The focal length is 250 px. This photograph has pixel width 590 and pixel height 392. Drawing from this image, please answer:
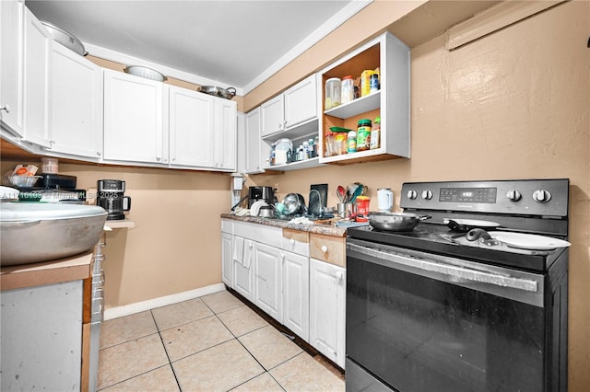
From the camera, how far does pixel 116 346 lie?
6.03ft

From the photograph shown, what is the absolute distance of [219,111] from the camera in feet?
8.71

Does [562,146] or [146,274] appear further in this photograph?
[146,274]

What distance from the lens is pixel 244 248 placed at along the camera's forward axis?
2393 mm

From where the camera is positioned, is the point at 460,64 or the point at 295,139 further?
the point at 295,139

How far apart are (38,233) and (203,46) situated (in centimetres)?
213

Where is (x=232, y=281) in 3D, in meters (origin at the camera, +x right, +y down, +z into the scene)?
(-0.67, 0.92, 2.66)

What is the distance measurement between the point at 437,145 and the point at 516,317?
110cm

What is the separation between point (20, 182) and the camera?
1.58 m

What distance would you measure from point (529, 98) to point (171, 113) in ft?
8.62

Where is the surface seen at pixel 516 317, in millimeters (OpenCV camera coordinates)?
(670, 369, 747)

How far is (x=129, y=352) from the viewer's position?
1.77 meters

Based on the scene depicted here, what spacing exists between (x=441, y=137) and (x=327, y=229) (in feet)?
3.02

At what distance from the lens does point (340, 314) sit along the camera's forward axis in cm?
146

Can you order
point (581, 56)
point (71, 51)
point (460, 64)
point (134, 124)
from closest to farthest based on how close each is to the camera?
1. point (581, 56)
2. point (460, 64)
3. point (71, 51)
4. point (134, 124)

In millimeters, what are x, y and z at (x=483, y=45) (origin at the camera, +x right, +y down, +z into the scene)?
(1063, -850, 1393)

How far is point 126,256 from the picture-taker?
94.7 inches

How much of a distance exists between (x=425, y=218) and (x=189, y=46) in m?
2.36

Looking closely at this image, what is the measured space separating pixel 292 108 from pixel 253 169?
35.2 inches

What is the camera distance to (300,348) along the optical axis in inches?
71.1

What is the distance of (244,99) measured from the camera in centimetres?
304

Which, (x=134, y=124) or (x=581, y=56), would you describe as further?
(x=134, y=124)

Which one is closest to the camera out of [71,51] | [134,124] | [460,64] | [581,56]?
[581,56]
